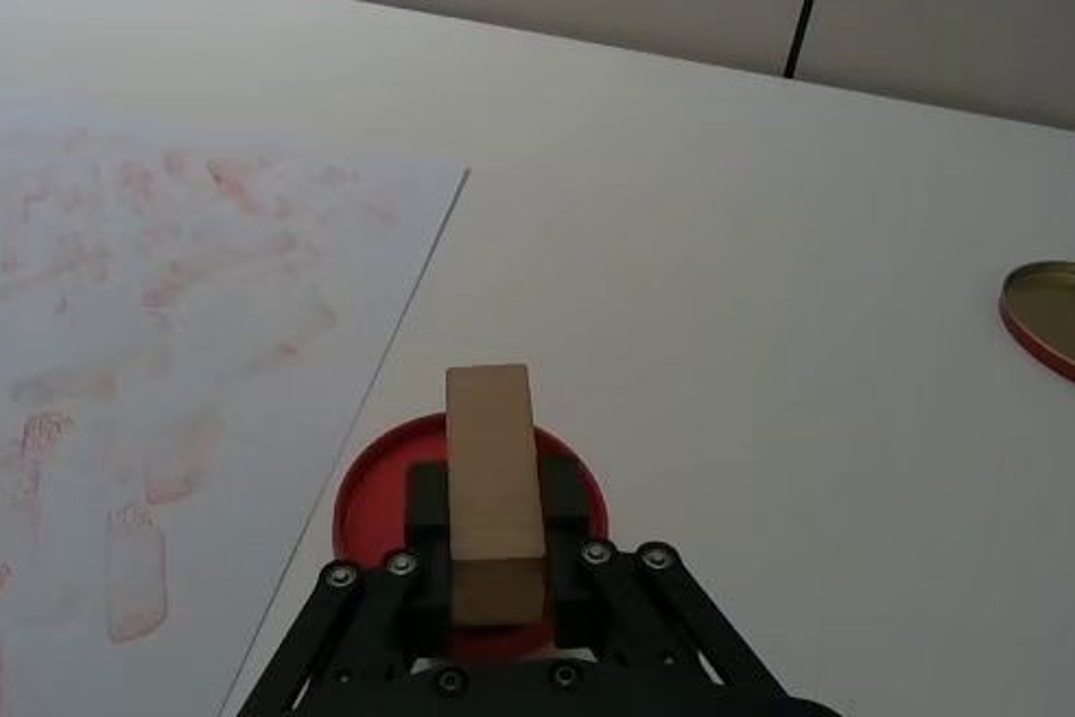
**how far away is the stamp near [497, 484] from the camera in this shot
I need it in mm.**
160mm

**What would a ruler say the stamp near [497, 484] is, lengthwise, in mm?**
49mm

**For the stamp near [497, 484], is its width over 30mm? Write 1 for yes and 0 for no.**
0

